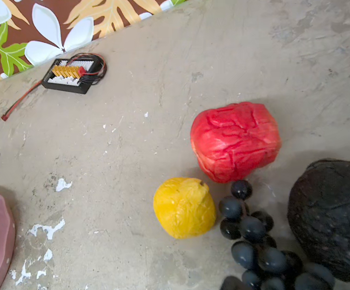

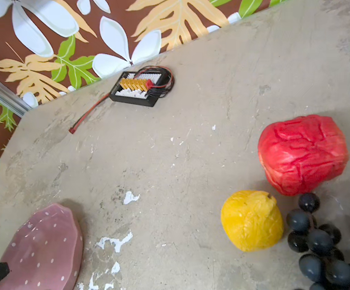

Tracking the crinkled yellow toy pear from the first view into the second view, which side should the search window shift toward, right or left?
Right
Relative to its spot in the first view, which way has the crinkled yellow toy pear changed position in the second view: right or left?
Right
